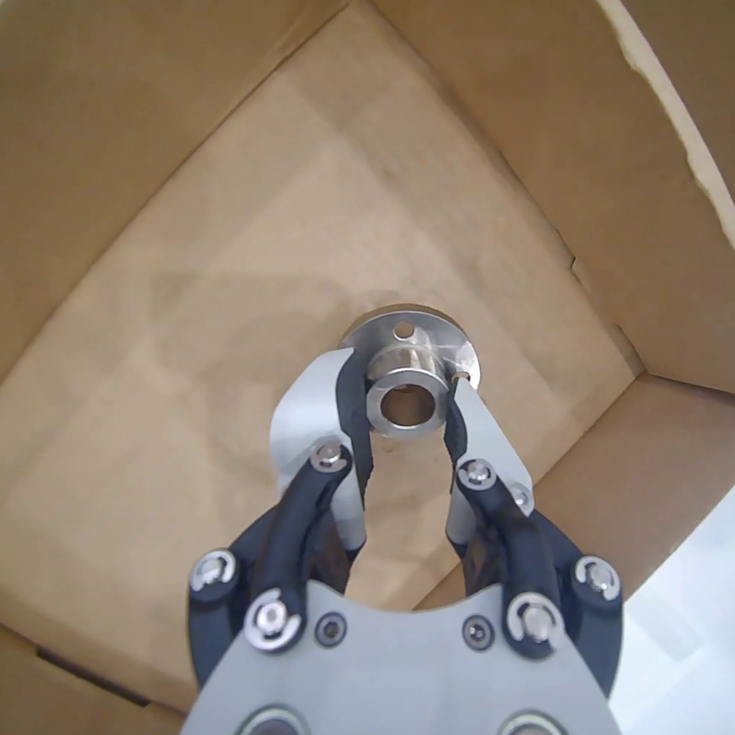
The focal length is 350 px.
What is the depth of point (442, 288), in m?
0.14
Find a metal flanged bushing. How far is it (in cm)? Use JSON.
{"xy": [417, 350], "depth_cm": 12.1}
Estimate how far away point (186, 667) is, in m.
0.16
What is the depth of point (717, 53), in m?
0.10
